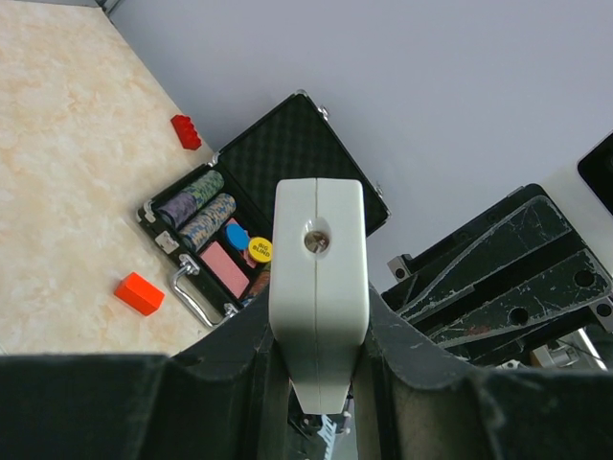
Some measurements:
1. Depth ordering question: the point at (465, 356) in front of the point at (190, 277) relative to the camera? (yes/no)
yes
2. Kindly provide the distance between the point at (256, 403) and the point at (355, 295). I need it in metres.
roughly 0.03 metres
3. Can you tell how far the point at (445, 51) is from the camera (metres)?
roughly 0.73 metres
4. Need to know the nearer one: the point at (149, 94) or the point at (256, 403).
the point at (256, 403)
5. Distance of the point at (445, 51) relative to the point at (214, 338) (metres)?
roughly 0.78 metres
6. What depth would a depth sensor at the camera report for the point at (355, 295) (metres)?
roughly 0.08 metres
